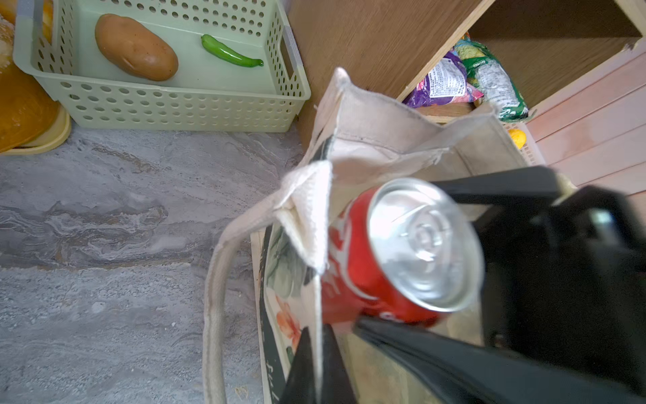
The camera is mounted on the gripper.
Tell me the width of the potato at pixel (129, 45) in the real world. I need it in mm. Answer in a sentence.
The true width of the potato at pixel (129, 45) is 59 mm.

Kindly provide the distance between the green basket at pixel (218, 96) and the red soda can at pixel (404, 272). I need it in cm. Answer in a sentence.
The estimated distance from the red soda can at pixel (404, 272) to the green basket at pixel (218, 96) is 29.0 cm.

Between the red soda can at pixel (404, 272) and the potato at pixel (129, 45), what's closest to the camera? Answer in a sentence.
Between the red soda can at pixel (404, 272) and the potato at pixel (129, 45), the one more in the foreground is the red soda can.

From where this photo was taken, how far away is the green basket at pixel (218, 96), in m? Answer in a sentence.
The distance between the lens and the green basket at pixel (218, 96) is 0.278 m.

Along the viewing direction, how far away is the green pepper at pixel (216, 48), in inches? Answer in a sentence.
In this image, the depth of the green pepper at pixel (216, 48) is roughly 14.5 in.

